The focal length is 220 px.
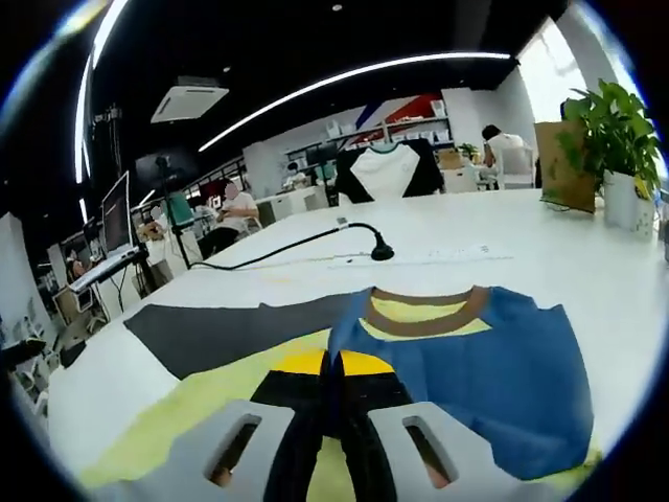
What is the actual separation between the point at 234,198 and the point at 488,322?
8.648 feet

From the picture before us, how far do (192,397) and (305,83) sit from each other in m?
4.146

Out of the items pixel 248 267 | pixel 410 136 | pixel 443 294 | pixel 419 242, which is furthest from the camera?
pixel 410 136

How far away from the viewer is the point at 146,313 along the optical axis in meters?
0.313

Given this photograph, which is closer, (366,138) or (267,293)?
(267,293)

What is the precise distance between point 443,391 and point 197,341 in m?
0.265

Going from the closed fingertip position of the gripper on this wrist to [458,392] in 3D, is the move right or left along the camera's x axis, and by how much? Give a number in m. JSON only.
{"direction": "right", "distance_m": 0.072}

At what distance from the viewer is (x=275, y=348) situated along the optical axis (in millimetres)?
192

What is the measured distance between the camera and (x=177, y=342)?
219 mm

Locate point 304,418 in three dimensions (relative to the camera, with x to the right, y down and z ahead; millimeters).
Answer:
(-8, 53, 54)

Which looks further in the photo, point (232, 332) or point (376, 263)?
point (376, 263)

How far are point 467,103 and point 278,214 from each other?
4.597 metres

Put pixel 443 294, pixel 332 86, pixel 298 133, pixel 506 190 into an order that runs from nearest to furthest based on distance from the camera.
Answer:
1. pixel 443 294
2. pixel 506 190
3. pixel 332 86
4. pixel 298 133

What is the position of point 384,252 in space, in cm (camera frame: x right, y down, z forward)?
(8.1, 0.4, 33.4)

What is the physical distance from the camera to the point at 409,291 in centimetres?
24.1

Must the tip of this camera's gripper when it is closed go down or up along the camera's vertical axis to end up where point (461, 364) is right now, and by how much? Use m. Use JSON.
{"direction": "down", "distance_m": 0.028}

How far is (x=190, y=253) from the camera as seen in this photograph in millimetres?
1825

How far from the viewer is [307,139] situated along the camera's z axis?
5210 mm

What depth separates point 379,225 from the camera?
52.9 centimetres

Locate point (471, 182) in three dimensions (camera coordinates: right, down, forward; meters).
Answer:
(1.651, -0.795, 2.131)

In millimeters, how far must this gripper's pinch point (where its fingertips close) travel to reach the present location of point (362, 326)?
69

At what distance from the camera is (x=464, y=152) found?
2197 millimetres

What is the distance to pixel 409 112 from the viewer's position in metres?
4.018

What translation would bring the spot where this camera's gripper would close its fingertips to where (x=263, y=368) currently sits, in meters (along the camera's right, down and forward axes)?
(-0.071, 0.049, 0.040)

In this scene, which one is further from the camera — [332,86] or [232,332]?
[332,86]

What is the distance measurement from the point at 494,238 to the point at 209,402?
17.53 inches

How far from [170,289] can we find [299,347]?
0.432 m
